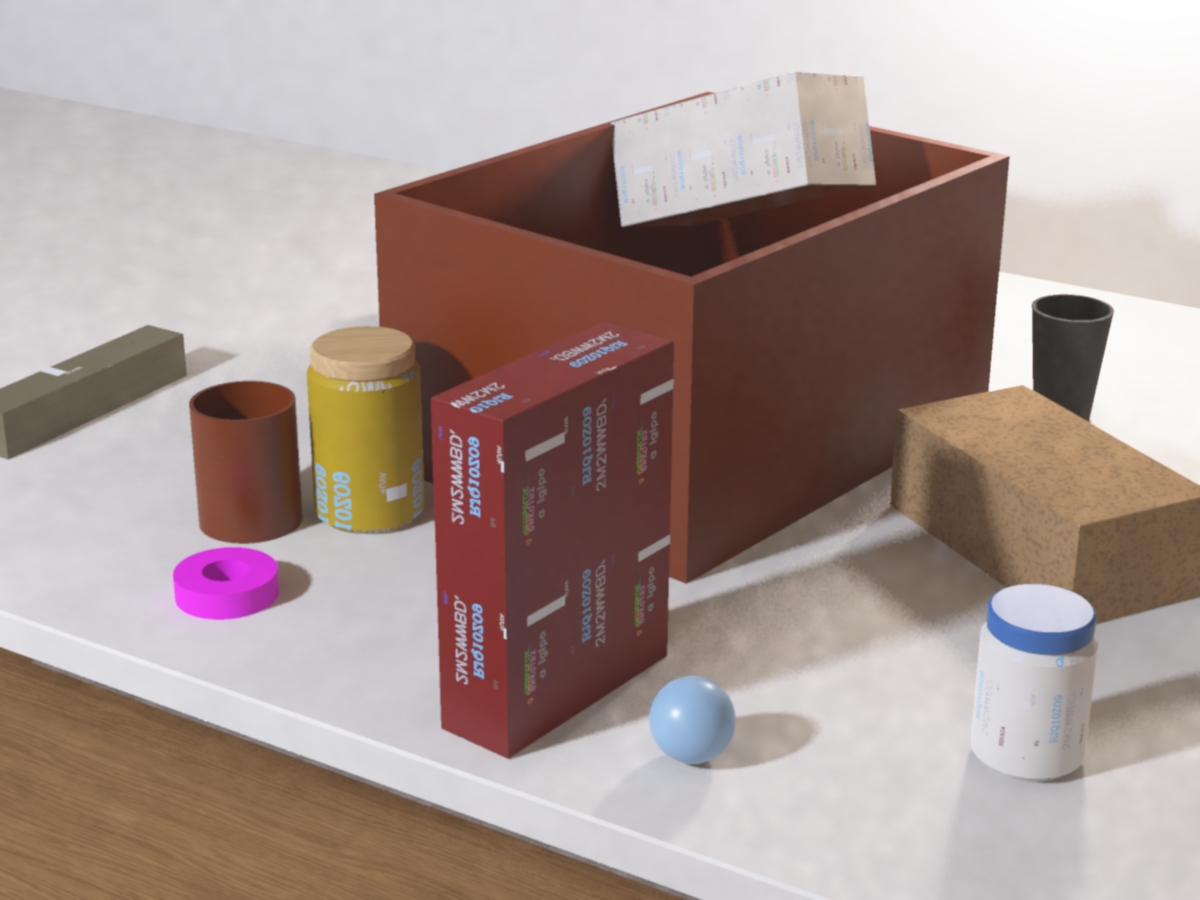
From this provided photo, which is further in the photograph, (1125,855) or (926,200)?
(926,200)

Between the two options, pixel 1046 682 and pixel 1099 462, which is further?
pixel 1099 462

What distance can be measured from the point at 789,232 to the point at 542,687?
0.660 m

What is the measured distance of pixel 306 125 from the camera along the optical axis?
2430 mm

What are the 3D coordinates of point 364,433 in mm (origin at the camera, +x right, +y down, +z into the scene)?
(-167, -12, 1465)

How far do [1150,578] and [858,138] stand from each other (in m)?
0.424

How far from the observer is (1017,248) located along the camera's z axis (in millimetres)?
2017

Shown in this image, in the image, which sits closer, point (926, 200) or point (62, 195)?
point (926, 200)

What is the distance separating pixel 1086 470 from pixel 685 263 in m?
0.512

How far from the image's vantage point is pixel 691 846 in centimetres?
115.2

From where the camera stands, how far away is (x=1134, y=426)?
5.544 ft

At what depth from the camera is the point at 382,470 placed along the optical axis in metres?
1.479

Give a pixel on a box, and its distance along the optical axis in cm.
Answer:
[552, 533], 120.6 cm

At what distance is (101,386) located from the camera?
169.0cm

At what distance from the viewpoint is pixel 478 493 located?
117.2 centimetres

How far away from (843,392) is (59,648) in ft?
1.925

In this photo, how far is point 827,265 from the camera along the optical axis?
57.59 inches

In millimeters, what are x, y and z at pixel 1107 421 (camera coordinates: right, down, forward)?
(417, -23, 1699)
